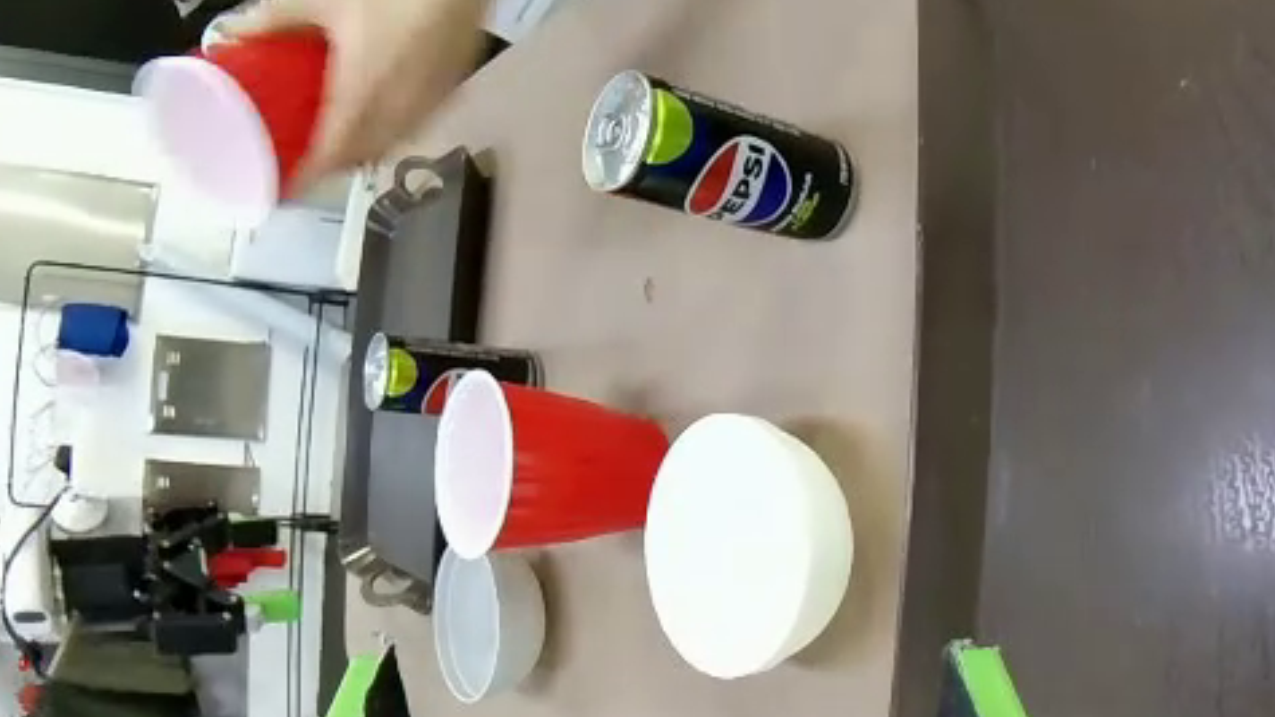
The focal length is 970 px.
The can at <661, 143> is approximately 2 inches in width.
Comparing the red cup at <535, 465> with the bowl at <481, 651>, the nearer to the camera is the red cup.
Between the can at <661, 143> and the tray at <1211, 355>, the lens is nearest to the tray.
